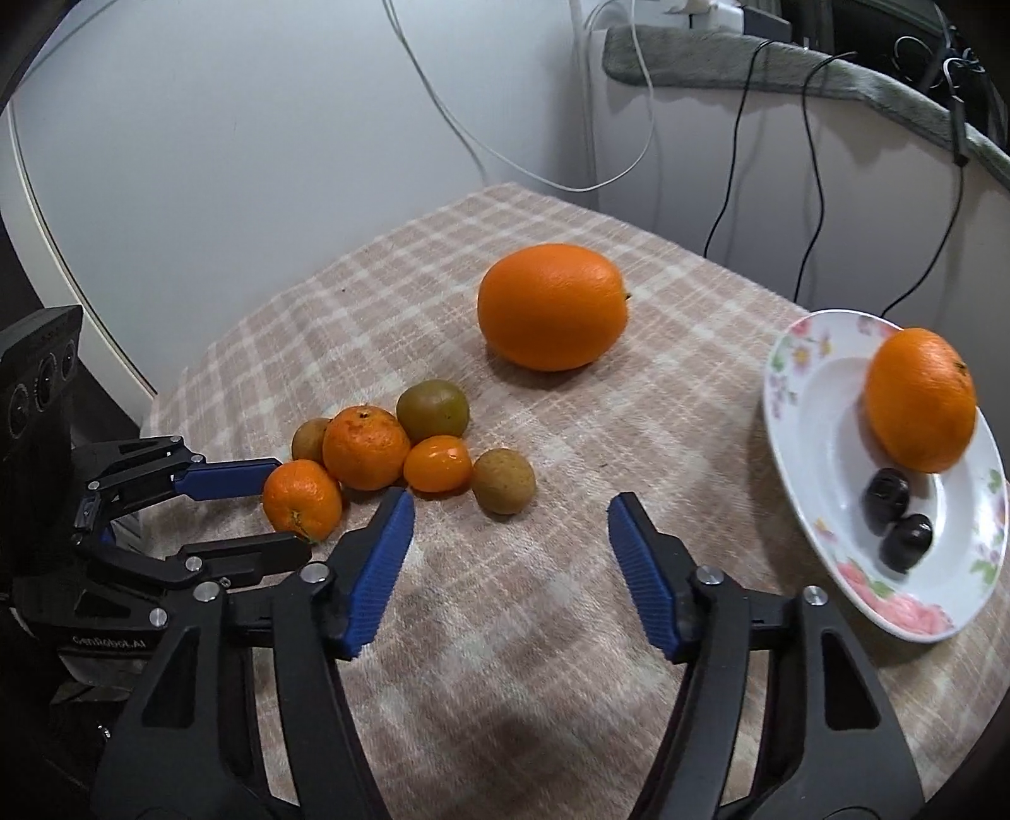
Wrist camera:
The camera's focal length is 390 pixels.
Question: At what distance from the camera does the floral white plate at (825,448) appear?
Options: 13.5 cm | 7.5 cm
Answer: 13.5 cm

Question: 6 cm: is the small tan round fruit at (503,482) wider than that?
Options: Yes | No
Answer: No

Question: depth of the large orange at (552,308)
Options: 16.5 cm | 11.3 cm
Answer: 16.5 cm

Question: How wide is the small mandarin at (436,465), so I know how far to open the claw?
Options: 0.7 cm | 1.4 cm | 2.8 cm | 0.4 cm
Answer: 2.8 cm

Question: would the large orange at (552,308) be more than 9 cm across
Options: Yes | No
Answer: No

